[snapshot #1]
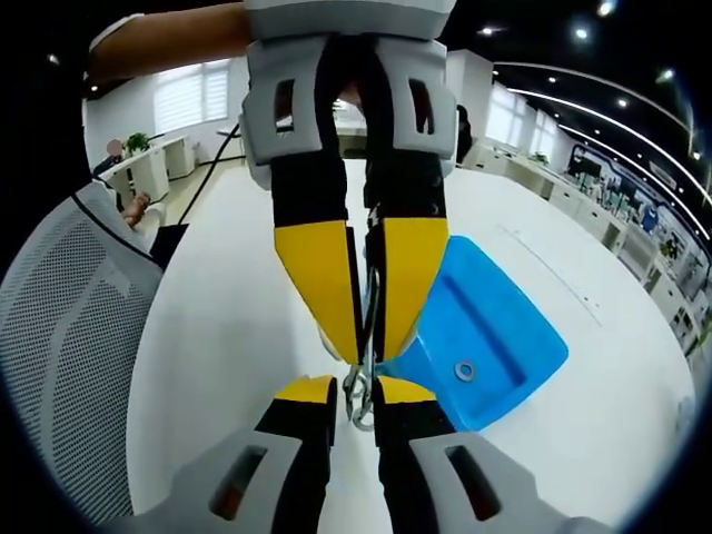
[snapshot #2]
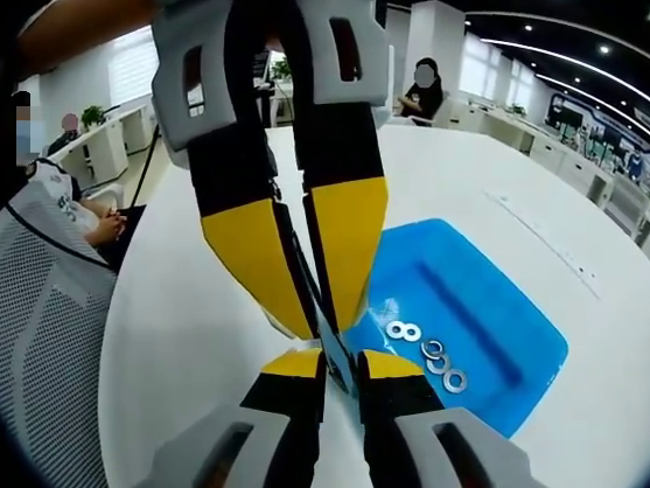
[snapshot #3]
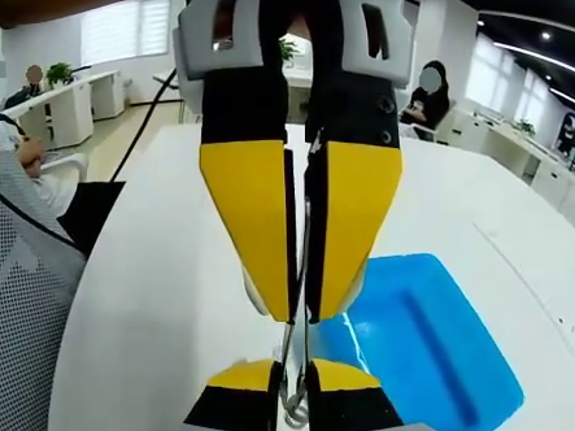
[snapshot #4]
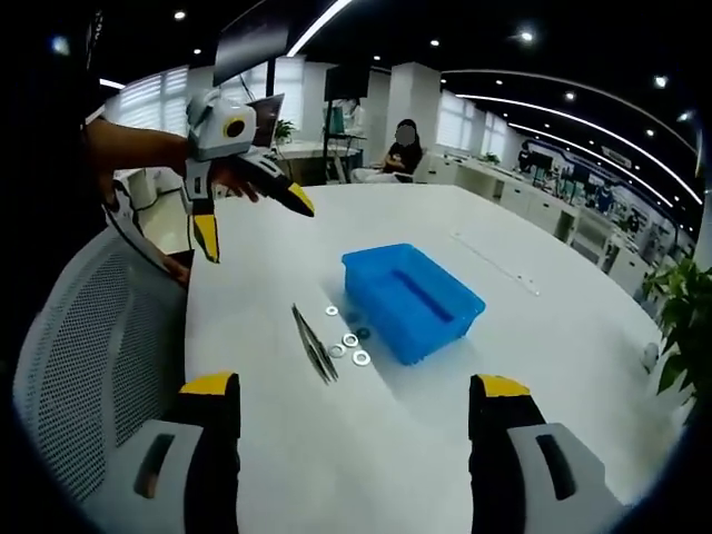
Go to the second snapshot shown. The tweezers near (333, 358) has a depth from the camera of 10.0 cm.
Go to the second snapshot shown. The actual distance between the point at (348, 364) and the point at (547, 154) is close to 269.1 cm.
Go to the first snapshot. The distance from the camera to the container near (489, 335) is 19.5 cm.
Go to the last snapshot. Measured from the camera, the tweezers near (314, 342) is 25.6 cm away.
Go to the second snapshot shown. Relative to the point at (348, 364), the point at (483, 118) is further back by 208.0 cm.
